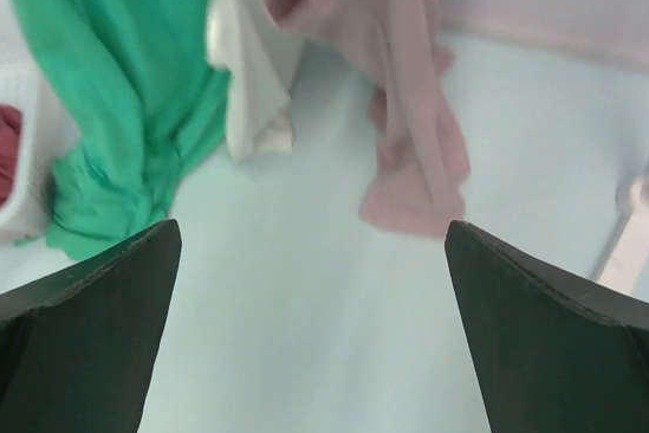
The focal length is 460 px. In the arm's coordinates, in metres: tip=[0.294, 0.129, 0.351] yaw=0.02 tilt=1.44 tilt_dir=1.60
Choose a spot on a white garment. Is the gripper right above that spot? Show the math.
White garment: at (246, 44)
Going straight down, the gripper lands at: (351, 381)
Error right in the image: about -0.068 m
Error up in the image: about 0.222 m
Image right, in the arm's axes = (cos(yaw), sin(yaw)) = (cos(0.02), sin(0.02)) = (1.000, 0.020)
Image up, in the arm's axes = (-sin(yaw), cos(yaw)) = (-0.020, 1.000)
Move = error right * image right + error up * image up = -0.068 * (1.000, 0.020) + 0.222 * (-0.020, 1.000) = (-0.072, 0.221) m
Goal = tip + move = (0.294, 0.129) + (-0.072, 0.221) = (0.222, 0.350) m
Distance to move = sqrt((-0.072)^2 + 0.221^2) = 0.232 m
Lined up (within 0.02 m)? 0.232 >= 0.02, so no
